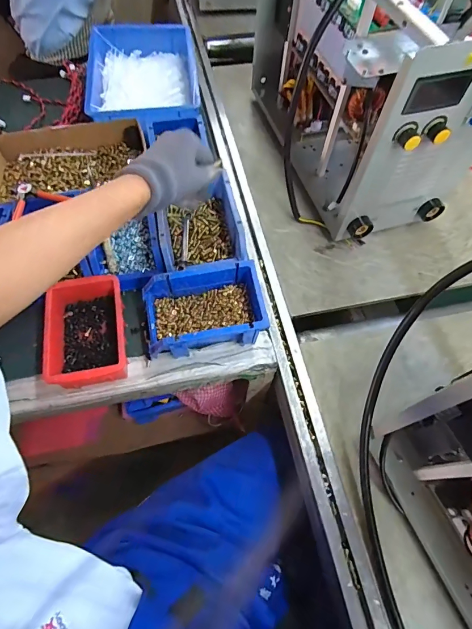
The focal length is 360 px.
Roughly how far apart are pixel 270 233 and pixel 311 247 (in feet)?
0.25

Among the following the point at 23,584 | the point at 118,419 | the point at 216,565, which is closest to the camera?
the point at 23,584

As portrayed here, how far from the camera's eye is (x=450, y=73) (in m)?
0.39

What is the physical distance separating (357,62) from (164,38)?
1.659ft

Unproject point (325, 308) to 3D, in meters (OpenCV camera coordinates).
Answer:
(0.147, -0.010, 0.582)

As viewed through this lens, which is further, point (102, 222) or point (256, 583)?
point (256, 583)

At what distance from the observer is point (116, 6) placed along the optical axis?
1290mm

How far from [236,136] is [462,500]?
2.437ft

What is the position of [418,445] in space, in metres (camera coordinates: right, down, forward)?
(0.228, 0.163, 0.444)

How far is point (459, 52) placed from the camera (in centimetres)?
37.3

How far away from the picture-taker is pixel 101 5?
99.8 cm

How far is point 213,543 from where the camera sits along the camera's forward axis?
0.48m

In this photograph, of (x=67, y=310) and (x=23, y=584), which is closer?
(x=23, y=584)

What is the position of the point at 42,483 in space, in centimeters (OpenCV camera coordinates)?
(-43.2, 37.7, 79.3)

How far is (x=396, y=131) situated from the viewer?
0.44 m

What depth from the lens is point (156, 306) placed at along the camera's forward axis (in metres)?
0.50

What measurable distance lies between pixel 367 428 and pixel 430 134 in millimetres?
379

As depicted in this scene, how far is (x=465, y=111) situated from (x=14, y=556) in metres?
0.62

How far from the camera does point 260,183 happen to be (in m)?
0.71

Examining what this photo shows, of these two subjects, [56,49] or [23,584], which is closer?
[23,584]

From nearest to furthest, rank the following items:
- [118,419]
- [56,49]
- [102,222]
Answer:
[102,222] < [118,419] < [56,49]

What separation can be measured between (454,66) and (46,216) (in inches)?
17.72

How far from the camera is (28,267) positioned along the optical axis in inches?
12.48
